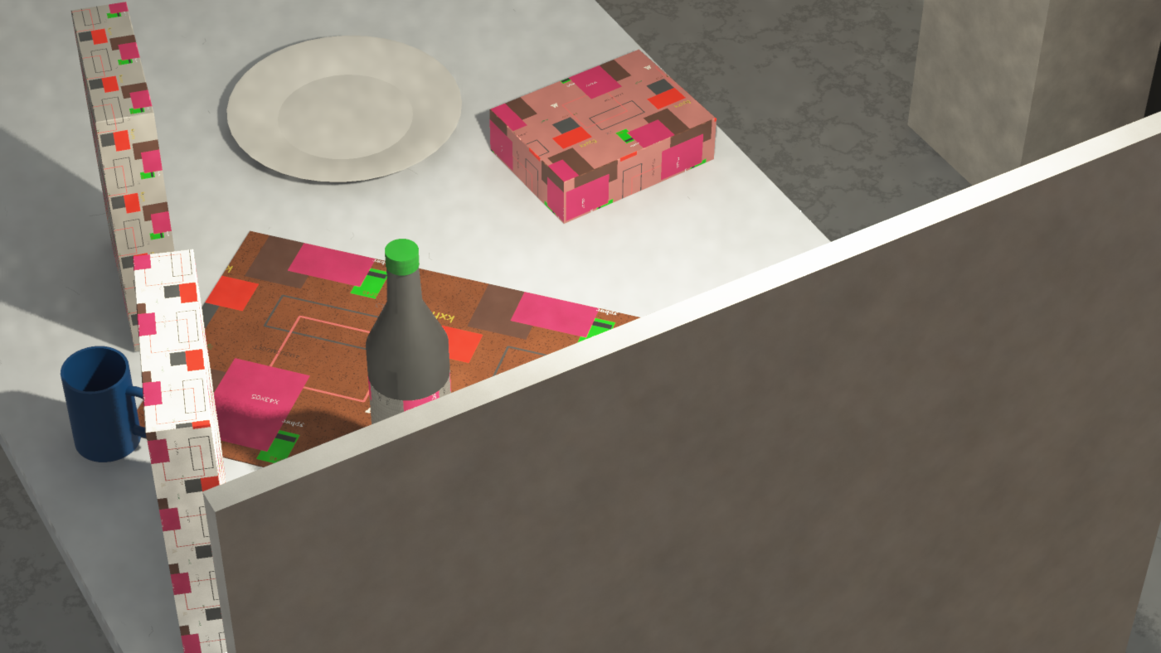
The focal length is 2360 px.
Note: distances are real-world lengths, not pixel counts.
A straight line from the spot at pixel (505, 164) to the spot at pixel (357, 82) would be 23 centimeters long.
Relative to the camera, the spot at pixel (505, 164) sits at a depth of 263 centimeters.
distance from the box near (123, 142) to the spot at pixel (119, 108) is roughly 3 centimeters
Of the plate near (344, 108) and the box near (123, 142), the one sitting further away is the plate.
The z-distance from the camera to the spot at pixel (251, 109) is 268 centimeters.
